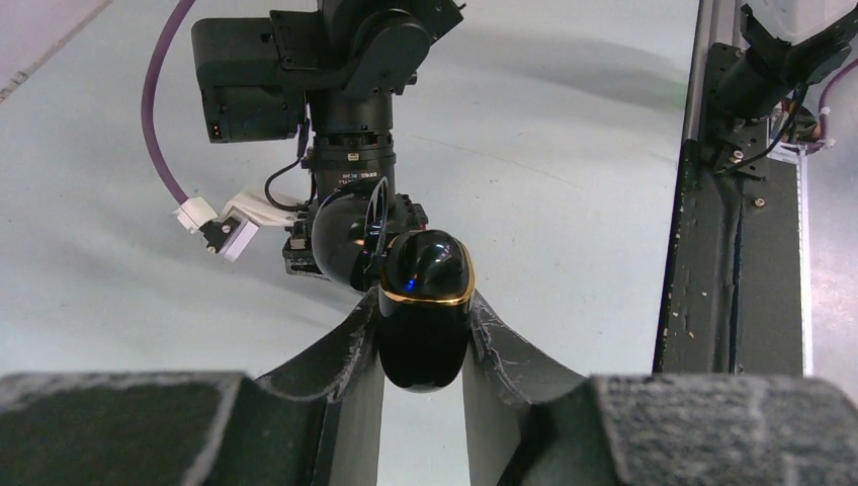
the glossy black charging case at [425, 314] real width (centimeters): 2
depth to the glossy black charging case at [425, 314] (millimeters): 96
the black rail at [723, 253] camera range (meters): 0.42
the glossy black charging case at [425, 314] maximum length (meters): 0.04
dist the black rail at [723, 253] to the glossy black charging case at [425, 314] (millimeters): 434
